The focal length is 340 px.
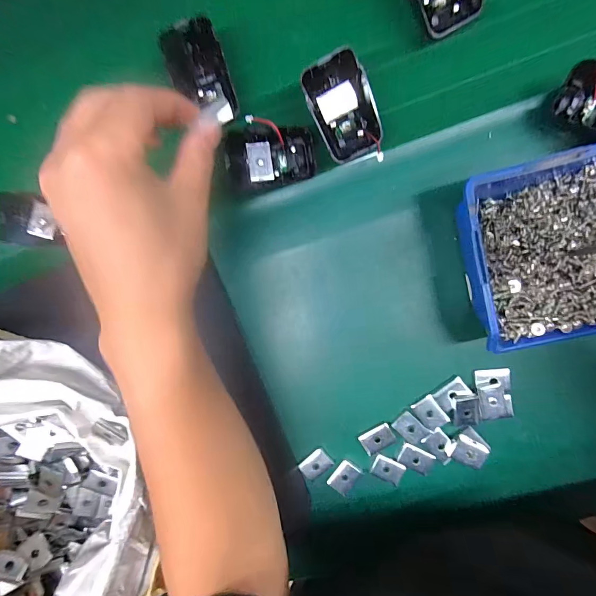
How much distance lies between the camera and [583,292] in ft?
0.76

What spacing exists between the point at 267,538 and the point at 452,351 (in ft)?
0.66

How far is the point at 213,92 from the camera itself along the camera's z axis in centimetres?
27.3

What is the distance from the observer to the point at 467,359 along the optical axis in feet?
0.92

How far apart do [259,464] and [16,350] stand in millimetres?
212

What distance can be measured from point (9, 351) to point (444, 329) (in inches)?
13.83

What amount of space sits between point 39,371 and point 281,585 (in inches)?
9.93

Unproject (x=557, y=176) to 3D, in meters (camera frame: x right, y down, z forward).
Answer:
(0.181, -0.084, 0.234)

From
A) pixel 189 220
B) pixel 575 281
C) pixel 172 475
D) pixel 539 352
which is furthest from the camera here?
pixel 539 352

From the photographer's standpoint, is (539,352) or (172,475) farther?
(539,352)

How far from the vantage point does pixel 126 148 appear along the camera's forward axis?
15.0 cm

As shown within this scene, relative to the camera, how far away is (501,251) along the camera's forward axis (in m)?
0.24

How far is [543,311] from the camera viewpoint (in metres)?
0.24

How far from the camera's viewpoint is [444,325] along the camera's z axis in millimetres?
284

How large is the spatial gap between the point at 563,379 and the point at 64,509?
1.505 ft

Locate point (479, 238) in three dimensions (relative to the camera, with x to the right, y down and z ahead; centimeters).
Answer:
(11.7, -3.8, 21.7)

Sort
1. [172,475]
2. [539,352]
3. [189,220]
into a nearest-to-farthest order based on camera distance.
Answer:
[189,220]
[172,475]
[539,352]

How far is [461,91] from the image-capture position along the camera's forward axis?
0.906 feet

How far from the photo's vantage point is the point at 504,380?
0.28 meters

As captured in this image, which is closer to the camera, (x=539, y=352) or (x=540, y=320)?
(x=540, y=320)

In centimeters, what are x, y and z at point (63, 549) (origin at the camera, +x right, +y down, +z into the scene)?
(-21.9, 23.5, 31.4)

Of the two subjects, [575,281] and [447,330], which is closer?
[575,281]

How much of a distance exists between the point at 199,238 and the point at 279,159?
0.12 meters
